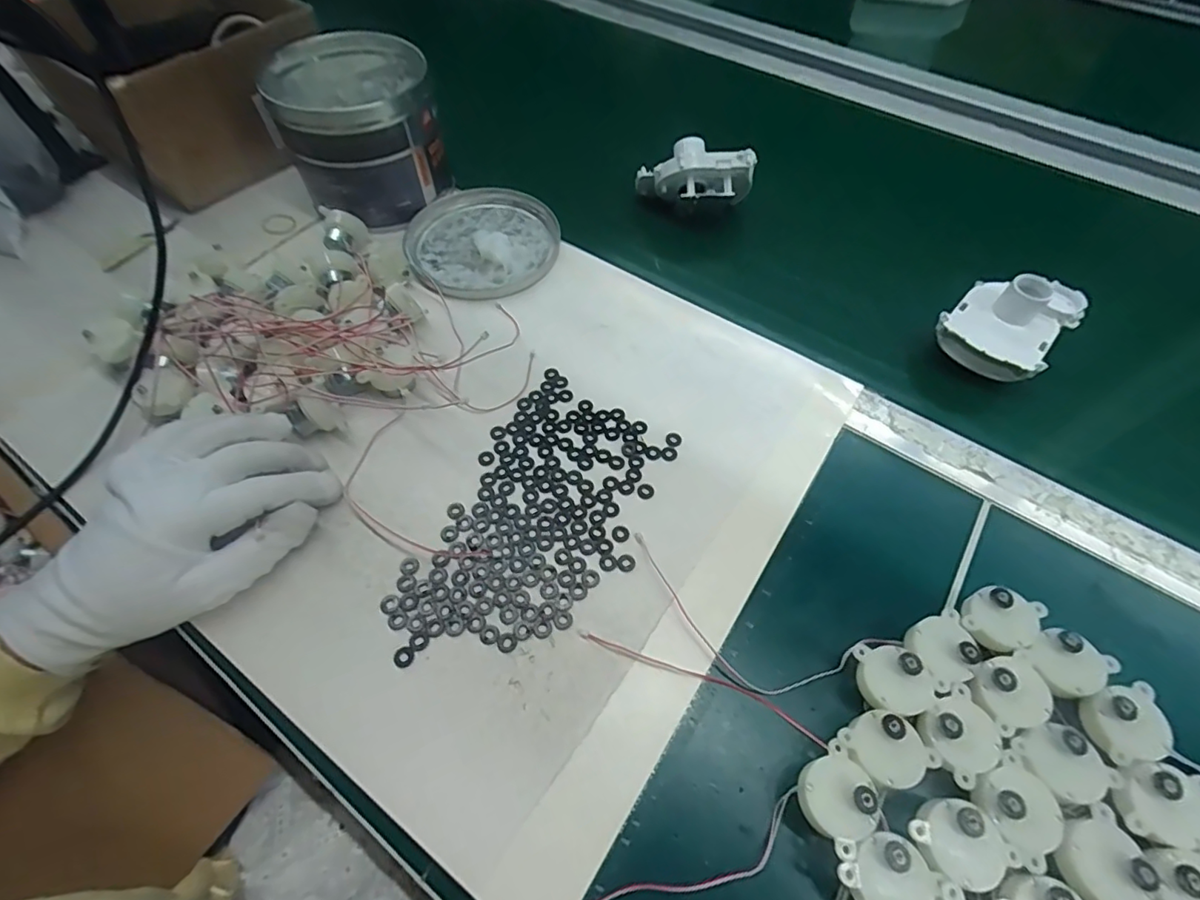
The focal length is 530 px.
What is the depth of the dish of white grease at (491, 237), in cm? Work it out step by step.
Endpoints: (402, 243), (560, 243)
Physical size ≈ 13.8 cm
Apparent size = 560 − 402 = 158 px
Depth = focal length × physical size / apparent size = 530 × 13.8 / 158 = 46.3 cm
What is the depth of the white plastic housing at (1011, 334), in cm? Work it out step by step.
Endpoints: (936, 323), (1081, 323)
Physical size ≈ 10.6 cm
Apparent size = 1081 − 936 = 145 px
Depth = focal length × physical size / apparent size = 530 × 10.6 / 145 = 38.7 cm
